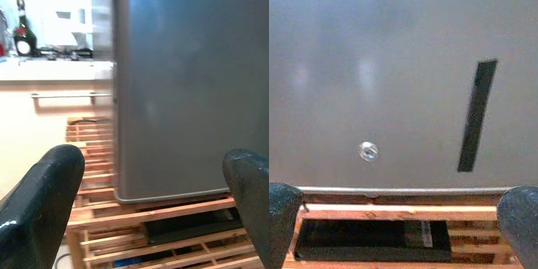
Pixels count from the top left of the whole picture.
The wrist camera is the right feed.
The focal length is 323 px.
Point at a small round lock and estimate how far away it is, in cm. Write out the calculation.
Location: (369, 149)
Edges: (358, 146), (376, 155)
Size in pixels = sqrt((376 - 358)**2 + (155 - 146)**2) = 20 px
Physical size ~ 2.0 cm
Distance from the camera = focal length * physical size / size in pixels = 323 * 2.0 / 20 = 32.3 cm
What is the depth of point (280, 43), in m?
0.279
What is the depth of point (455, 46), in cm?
27.4
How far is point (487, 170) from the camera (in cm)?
33.7
